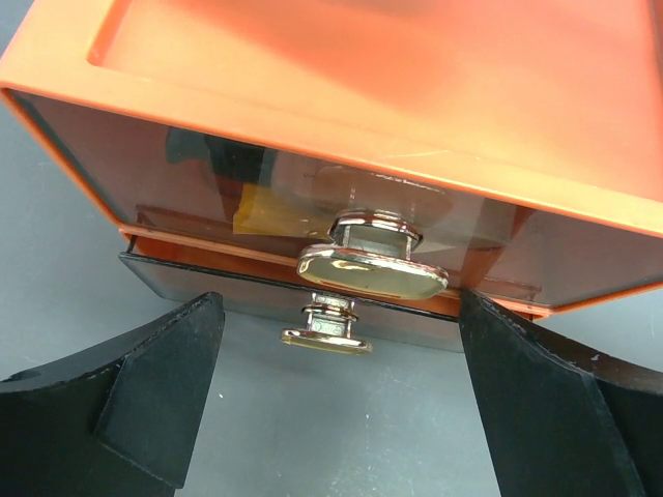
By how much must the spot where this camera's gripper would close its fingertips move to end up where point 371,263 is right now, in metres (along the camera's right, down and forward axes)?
(0.007, -0.016, -0.052)

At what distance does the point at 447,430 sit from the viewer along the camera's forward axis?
20.8 cm

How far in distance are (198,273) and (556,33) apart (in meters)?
0.136

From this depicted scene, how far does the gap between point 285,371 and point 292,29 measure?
16.0 cm

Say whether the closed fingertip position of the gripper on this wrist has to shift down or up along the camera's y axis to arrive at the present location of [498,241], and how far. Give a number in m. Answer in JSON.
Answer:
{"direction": "up", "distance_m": 0.021}

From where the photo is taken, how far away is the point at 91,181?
10.8cm

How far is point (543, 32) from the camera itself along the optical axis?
106 millimetres

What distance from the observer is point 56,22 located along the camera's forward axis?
3.05 inches

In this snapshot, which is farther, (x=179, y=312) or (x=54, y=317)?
(x=54, y=317)

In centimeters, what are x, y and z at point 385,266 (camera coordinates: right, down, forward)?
(1.2, 0.4, 9.8)

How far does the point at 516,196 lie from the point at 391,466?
0.164 m

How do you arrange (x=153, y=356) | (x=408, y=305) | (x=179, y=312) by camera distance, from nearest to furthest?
(x=153, y=356) < (x=179, y=312) < (x=408, y=305)

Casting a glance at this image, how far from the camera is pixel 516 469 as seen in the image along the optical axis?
0.100m

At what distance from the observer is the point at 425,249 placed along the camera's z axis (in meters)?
0.116

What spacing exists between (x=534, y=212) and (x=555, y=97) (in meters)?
0.033

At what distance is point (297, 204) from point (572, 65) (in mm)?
79

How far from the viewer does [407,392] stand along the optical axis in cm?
21.1

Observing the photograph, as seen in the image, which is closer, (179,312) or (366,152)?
(366,152)

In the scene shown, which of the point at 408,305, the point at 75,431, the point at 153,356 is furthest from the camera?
the point at 408,305

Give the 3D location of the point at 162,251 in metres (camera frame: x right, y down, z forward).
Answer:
(-0.063, 0.001, 0.146)

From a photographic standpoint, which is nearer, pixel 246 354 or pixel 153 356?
pixel 153 356

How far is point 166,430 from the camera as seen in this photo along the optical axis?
103 millimetres

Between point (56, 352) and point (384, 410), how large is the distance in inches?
6.35

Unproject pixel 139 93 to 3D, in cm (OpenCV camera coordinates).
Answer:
(-3.7, -3.0, 7.6)

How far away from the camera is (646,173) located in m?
0.095

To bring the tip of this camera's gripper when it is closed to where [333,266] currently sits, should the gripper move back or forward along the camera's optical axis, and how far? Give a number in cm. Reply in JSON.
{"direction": "back", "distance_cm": 4.8}

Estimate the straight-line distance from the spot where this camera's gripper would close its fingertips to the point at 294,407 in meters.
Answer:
0.080
